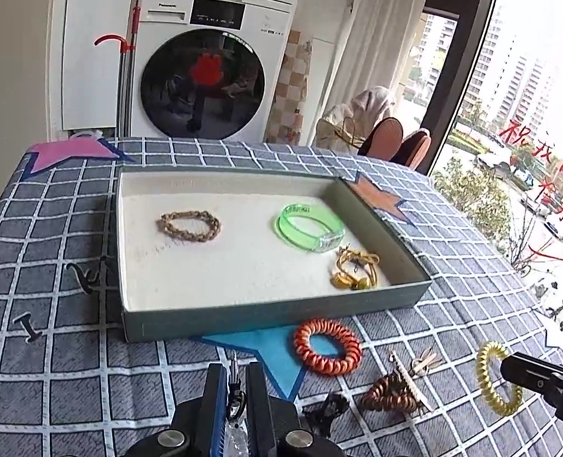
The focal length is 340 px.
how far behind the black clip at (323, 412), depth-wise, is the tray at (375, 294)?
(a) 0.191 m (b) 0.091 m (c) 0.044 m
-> b
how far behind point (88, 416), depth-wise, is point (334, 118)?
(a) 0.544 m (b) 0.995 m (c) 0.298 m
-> b
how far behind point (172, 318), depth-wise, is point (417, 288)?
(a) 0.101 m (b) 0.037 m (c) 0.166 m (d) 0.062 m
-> a
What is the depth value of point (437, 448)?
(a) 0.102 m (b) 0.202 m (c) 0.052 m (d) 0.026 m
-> b
